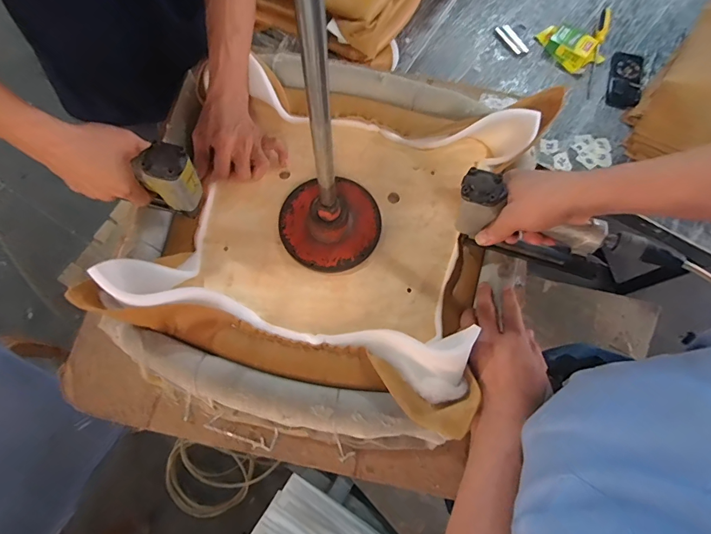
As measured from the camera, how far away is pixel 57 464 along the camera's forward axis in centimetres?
87.5

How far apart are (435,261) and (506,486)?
304mm

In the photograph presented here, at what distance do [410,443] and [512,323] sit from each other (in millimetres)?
211

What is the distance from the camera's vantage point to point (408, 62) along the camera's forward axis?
113.0 cm

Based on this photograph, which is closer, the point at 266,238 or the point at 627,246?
the point at 627,246

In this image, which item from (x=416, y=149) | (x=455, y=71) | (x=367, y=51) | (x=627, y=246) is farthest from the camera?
(x=455, y=71)

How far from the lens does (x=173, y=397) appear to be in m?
0.571

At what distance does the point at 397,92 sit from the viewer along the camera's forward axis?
0.655 m

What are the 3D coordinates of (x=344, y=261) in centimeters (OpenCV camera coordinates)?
(-1.6, -0.8, 57.5)

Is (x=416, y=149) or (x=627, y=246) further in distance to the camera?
(x=416, y=149)

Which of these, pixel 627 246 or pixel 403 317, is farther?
pixel 403 317

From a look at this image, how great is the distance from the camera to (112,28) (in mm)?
548

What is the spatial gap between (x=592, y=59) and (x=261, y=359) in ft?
3.852

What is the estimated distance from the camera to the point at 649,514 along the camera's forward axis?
0.709 ft

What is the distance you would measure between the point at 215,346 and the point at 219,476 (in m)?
1.041

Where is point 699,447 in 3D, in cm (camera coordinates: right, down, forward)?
(18.3, 9.6, 21.8)

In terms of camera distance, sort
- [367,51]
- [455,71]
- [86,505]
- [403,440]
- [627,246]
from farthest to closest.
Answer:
[86,505] → [455,71] → [367,51] → [403,440] → [627,246]

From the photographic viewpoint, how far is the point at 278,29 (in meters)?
1.114

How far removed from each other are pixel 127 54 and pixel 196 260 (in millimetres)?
318

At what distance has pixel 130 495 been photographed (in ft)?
4.516

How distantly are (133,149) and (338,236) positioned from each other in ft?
0.891

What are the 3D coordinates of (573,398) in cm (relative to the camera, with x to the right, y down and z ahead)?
(19.2, 11.6, 36.2)

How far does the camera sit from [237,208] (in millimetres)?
609
